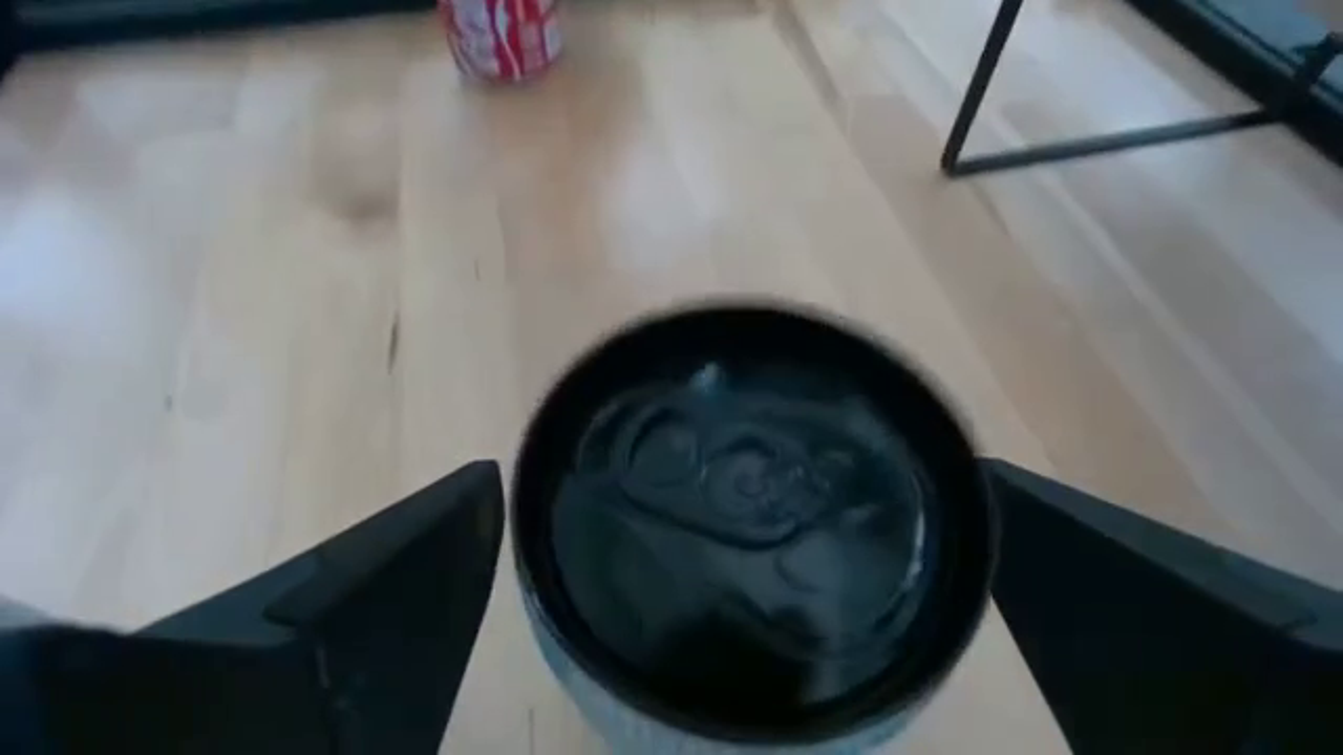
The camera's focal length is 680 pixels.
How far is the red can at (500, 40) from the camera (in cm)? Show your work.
Physical size: about 6.2 cm
Opposite edges: (450, 40), (559, 40)
Size in pixels = 559 - 450 = 109 px
Distance = focal length * physical size / size in pixels = 680 * 6.2 / 109 = 38.7 cm
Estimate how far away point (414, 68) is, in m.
0.426
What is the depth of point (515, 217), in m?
0.340
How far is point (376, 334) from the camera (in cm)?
29.5
